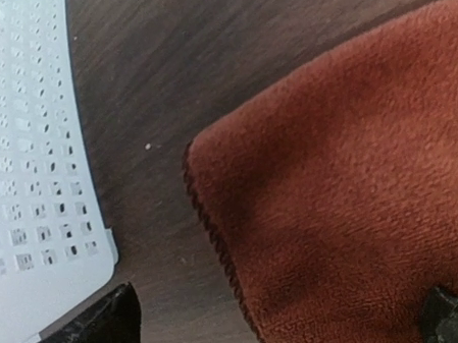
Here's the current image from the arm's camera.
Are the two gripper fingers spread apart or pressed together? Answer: They are spread apart.
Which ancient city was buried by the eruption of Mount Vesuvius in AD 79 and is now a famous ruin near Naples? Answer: The city was Pompeii.
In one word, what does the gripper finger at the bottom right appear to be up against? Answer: Cloth
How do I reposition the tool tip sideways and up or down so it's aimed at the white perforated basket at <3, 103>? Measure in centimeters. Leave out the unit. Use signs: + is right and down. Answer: -13.5, -4.6
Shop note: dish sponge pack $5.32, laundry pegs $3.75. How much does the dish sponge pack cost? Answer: $5.32
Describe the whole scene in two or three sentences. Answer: A reddish-brown cloth with a stitched edge lies on a dark wood-grain surface. Part of a white plastic item with rows of small holes, like a basket, is at the left. Dark gripper fingers show at the two bottom corners.
